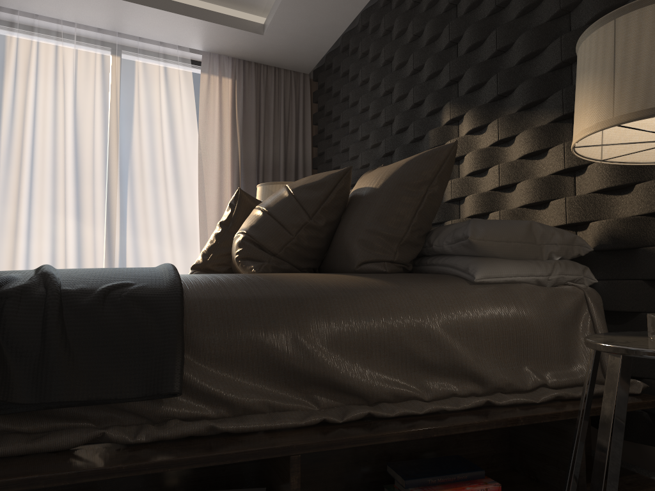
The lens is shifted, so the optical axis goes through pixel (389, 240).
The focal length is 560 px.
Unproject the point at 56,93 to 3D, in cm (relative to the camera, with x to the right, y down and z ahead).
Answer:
(-238, -105, 403)

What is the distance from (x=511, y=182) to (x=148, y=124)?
3.23 meters

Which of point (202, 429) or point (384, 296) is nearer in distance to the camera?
point (202, 429)

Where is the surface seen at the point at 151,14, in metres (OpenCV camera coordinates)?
(-1.69, -1.60, 4.00)

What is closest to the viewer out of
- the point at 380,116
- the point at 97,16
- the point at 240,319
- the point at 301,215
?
the point at 240,319

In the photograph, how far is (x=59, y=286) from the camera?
121 cm

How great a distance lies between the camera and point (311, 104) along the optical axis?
5.25 m

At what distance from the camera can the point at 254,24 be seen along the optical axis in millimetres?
4308

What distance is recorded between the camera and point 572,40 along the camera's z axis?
202cm

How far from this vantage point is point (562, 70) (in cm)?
211

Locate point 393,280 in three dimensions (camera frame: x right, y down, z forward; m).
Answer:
(0.01, 0.12, 1.64)

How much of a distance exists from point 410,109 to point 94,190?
251 cm

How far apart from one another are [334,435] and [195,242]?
3.63 meters

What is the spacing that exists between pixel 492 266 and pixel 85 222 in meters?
3.43

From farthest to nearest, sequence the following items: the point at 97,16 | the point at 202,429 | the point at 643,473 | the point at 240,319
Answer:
the point at 97,16, the point at 643,473, the point at 240,319, the point at 202,429

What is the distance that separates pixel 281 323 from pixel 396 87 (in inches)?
91.9

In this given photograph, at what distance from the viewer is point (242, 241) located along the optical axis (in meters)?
2.01

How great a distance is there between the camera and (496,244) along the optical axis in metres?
1.76

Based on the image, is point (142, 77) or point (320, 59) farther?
point (320, 59)

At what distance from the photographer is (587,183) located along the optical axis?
77.1 inches

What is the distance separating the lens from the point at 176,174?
4.49m

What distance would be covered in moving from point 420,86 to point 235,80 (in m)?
2.27

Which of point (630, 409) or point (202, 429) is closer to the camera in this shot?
point (202, 429)
